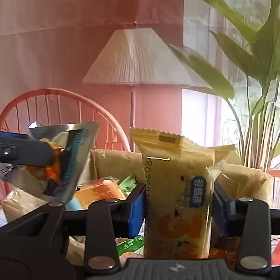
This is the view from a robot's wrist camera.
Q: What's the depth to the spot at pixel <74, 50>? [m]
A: 0.546 m
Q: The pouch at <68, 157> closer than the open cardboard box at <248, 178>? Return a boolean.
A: true
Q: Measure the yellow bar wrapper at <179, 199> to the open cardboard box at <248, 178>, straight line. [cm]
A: 24.7 cm
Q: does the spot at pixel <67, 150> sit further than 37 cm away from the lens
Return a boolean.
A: false
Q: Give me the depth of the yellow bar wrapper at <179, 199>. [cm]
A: 12.0 cm
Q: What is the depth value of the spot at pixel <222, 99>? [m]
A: 0.530 m
